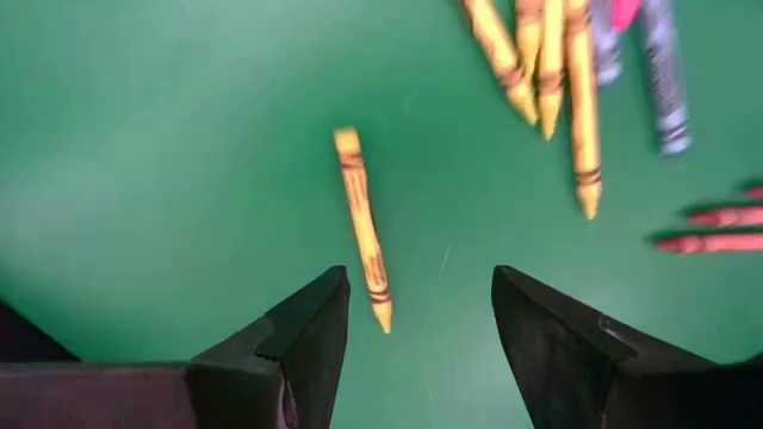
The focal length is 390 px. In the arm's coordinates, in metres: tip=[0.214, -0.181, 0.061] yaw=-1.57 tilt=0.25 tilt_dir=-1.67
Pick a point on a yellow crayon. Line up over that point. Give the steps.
Yellow crayon: pixel (363, 227)
Spot straight below the gripper: (377, 218)
Error right in the image ≈ -0.007 m
Error up in the image ≈ -0.001 m
Image right, in the arm's axes = (cos(yaw), sin(yaw)) = (cos(-1.57), sin(-1.57)) = (0.001, -1.000)
Image up, in the arm's axes = (-sin(yaw), cos(yaw)) = (1.000, 0.001)
Move = error right × image right + error up × image up = -0.007 × (0.001, -1.000) + (-0.001) × (1.000, 0.001) = (-0.001, 0.007) m
Target = tip + move = (0.214, -0.181) + (-0.001, 0.007) = (0.213, -0.174) m
Length of the move = √((-0.001)² + 0.007²) = 0.007 m
Lined up already (within 0.02 m)? 0.007 < 0.02, so yes
